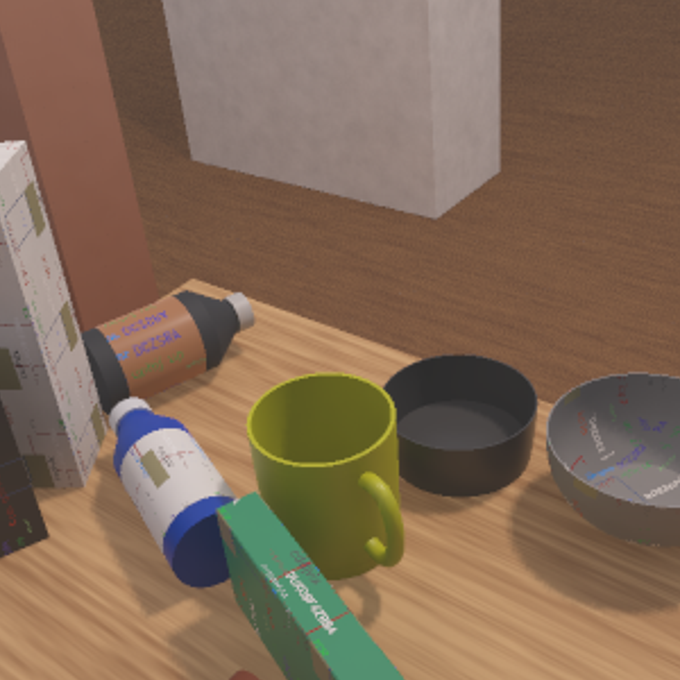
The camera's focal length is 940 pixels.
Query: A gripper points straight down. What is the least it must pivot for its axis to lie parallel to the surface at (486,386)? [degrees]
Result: 5
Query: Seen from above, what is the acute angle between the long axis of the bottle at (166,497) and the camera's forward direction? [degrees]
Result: 27
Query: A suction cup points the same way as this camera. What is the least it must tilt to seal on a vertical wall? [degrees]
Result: 34
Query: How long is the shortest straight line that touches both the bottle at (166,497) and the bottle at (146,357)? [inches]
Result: 1.0
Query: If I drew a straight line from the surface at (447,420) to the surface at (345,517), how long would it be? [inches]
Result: 6.2
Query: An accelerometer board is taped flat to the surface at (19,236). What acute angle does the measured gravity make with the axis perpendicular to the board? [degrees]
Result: 90
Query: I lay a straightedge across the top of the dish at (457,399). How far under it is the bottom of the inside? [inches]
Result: 1.5
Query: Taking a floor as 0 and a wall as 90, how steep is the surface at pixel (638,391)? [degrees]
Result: 84
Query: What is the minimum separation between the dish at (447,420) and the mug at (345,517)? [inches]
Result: 0.6
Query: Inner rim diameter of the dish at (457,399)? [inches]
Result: 3.9
